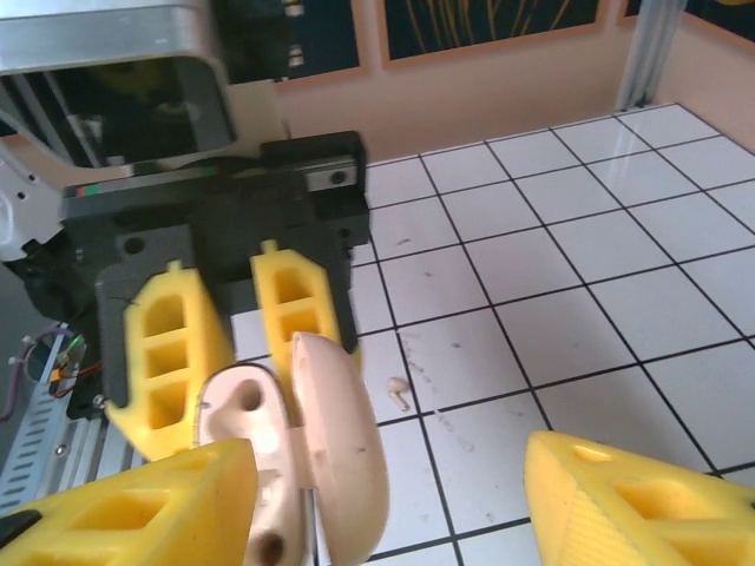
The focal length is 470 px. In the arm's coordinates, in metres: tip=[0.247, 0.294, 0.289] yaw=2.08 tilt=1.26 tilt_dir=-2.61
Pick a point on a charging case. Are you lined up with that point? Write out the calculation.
Charging case: pixel (332, 456)
Going straight down, the gripper lands at: (390, 477)
Offset right in the image: about -0.012 m
Offset up in the image: about 0.003 m
Image right, in the arm's axes = (cos(yaw), sin(yaw)) = (cos(2.08), sin(2.08)) = (-0.487, 0.873)
Image up, in the arm's axes = (-sin(yaw), cos(yaw)) = (-0.873, -0.487)
Move = offset right * image right + offset up * image up = -0.012 * (-0.487, 0.873) + 0.003 * (-0.873, -0.487) = (0.003, -0.012) m
Goal = tip + move = (0.247, 0.294) + (0.003, -0.012) = (0.250, 0.282) m
Length of the move = sqrt(0.003^2 + (-0.012)^2) = 0.012 m
Lined up (within 0.02 m)? 0.012 < 0.02, so yes
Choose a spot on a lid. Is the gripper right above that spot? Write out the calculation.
Lid: pixel (342, 436)
Going straight down, the gripper lands at: (390, 477)
Offset right in the image: about -0.010 m
Offset up in the image: about 0.007 m
Image right, in the arm's axes = (cos(yaw), sin(yaw)) = (cos(2.08), sin(2.08)) = (-0.487, 0.873)
Image up, in the arm's axes = (-sin(yaw), cos(yaw)) = (-0.873, -0.487)
Move = offset right * image right + offset up * image up = -0.010 * (-0.487, 0.873) + 0.007 * (-0.873, -0.487) = (-0.001, -0.012) m
Goal = tip + move = (0.247, 0.294) + (-0.001, -0.012) = (0.246, 0.282) m
Length of the move = sqrt((-0.001)^2 + (-0.012)^2) = 0.012 m
Lined up (within 0.02 m)? 0.012 < 0.02, so yes
